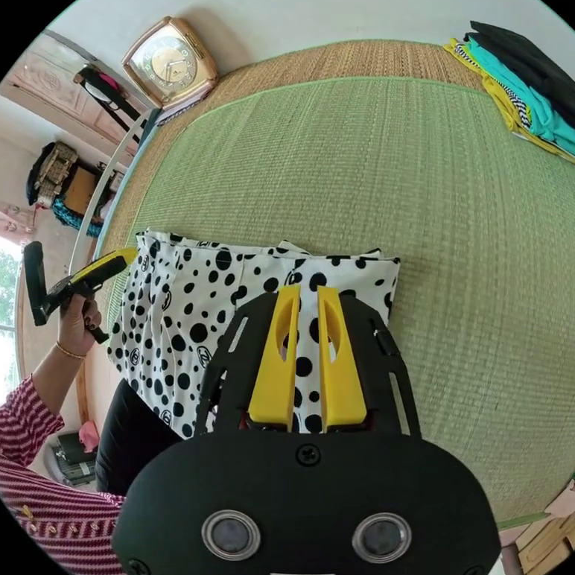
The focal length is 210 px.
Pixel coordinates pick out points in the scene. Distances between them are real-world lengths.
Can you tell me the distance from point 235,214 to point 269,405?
0.243m

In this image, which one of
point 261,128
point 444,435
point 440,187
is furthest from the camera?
point 261,128

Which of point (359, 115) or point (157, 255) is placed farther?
point (157, 255)

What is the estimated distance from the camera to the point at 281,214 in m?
0.225

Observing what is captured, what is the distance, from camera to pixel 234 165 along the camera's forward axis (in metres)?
0.278

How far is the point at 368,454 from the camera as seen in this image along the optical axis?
0.040 meters

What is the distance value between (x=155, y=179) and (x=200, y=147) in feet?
0.498

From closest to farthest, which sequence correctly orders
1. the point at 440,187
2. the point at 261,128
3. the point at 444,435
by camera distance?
1. the point at 444,435
2. the point at 440,187
3. the point at 261,128

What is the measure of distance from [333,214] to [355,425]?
7.37 inches

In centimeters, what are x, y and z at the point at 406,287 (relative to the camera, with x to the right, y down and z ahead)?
(10.0, -0.1, 15.7)

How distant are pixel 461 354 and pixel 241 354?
0.168 meters

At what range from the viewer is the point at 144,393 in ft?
0.832

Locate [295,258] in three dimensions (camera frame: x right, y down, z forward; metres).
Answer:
(0.007, -0.028, 0.196)

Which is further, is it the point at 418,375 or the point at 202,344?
the point at 202,344

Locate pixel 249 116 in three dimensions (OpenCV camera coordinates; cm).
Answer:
(-7.2, -30.2, 29.5)

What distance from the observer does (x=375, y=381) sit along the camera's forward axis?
65mm

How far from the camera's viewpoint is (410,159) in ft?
0.574

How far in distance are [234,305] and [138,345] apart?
0.207m

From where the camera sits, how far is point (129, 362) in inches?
10.98

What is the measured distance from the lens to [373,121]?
19.9 cm

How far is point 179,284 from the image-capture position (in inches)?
10.14

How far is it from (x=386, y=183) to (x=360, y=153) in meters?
0.053

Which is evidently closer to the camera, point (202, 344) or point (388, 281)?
point (388, 281)
